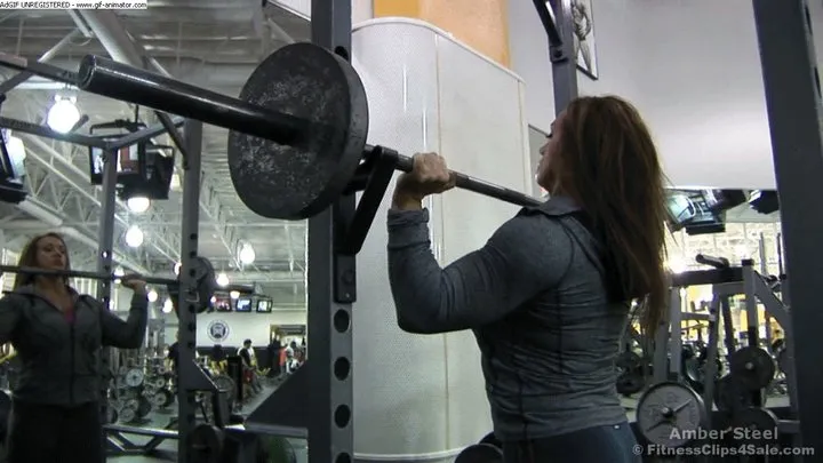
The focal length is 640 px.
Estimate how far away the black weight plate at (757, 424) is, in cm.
339.6
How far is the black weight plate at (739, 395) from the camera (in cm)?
389.6
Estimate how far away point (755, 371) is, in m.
3.818
